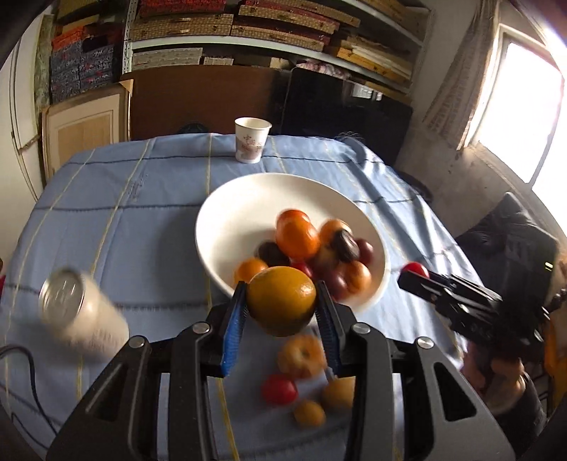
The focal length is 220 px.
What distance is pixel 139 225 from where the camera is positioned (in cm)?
26.5

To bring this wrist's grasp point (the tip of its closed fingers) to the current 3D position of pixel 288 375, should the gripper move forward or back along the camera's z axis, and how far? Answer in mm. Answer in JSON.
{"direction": "forward", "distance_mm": 32}

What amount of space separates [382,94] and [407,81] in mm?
345

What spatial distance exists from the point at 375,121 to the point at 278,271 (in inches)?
58.83

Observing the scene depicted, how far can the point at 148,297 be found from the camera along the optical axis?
0.203 m

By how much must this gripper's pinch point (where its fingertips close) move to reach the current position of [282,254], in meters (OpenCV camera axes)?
(0.002, -0.012, 0.110)

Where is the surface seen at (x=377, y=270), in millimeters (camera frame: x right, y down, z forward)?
(128, 49, 264)

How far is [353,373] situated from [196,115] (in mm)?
1267

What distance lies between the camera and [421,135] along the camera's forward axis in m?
1.256

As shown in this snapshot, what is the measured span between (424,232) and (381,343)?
1.381ft

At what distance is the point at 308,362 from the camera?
0.165m

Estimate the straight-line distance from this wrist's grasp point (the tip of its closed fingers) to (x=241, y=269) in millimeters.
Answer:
85

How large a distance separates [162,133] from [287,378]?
49.75 inches

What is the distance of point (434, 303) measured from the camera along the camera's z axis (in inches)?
5.69

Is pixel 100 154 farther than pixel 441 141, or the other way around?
pixel 441 141

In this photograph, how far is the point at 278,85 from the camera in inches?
39.96

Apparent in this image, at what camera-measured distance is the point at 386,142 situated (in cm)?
134.7

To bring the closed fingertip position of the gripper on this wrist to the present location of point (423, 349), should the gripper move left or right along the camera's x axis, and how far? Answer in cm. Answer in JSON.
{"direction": "right", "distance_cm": 5.4}

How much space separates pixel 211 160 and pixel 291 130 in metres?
0.883

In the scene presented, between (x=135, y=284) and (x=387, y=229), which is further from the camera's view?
(x=387, y=229)

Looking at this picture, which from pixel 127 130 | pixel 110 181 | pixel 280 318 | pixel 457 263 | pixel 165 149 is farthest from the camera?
pixel 127 130

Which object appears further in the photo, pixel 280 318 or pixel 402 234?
pixel 402 234

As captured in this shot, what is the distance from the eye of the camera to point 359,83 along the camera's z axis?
3.607 feet

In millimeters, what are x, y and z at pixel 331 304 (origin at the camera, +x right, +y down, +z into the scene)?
(24, 33, 97)

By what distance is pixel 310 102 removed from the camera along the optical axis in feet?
3.458

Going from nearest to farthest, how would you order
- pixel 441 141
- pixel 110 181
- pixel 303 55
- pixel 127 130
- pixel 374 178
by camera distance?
1. pixel 110 181
2. pixel 374 178
3. pixel 127 130
4. pixel 303 55
5. pixel 441 141

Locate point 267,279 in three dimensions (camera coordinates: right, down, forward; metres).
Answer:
(-0.007, 0.022, 0.106)
